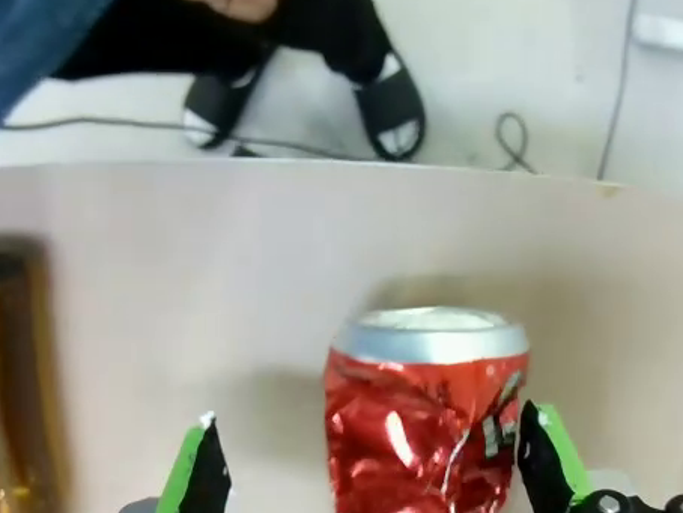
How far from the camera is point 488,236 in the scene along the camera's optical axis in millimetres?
160

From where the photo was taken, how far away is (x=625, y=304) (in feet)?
0.504

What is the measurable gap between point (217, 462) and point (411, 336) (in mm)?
58

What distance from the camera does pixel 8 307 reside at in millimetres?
168

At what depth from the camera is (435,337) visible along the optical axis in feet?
0.408

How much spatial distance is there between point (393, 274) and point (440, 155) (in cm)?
86.8

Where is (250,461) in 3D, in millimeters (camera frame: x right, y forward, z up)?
(-32, 181, -71)

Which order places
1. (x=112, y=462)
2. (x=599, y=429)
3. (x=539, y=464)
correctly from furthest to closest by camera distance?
(x=112, y=462)
(x=599, y=429)
(x=539, y=464)

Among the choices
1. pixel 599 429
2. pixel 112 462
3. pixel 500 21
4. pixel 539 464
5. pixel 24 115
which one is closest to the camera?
pixel 539 464

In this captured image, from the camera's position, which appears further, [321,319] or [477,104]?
[477,104]

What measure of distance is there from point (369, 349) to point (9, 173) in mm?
161

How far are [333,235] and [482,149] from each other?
2.882 feet

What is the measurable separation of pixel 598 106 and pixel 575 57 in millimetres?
102

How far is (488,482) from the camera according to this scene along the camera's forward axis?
129 millimetres

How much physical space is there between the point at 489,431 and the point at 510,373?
0.049ft

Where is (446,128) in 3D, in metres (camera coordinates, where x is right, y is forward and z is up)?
(0.192, 0.993, 0.239)

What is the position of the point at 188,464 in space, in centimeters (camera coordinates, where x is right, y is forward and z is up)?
(-3.5, 11.7, -4.7)

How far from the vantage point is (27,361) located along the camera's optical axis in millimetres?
177

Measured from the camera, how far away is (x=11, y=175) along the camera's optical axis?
0.620 feet

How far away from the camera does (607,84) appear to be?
3.075 ft

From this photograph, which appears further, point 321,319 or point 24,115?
point 24,115

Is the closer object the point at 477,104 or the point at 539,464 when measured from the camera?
the point at 539,464

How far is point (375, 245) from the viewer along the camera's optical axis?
16.6cm
